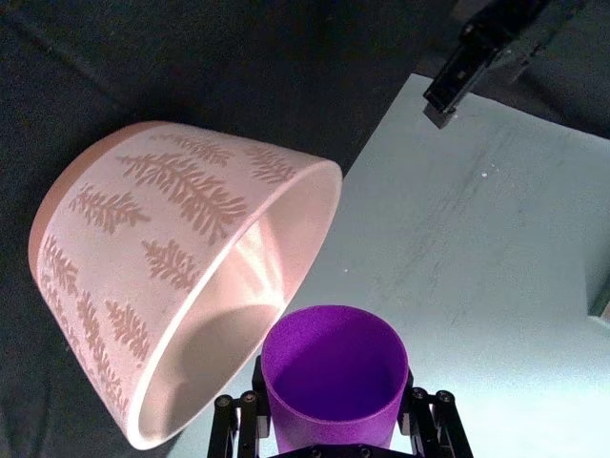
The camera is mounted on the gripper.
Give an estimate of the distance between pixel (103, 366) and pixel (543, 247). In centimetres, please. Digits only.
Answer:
82.0
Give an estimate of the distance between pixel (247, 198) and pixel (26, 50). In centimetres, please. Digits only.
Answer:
7.4
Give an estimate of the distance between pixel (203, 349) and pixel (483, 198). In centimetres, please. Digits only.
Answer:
71.9
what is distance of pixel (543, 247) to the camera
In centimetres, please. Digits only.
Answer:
73.6
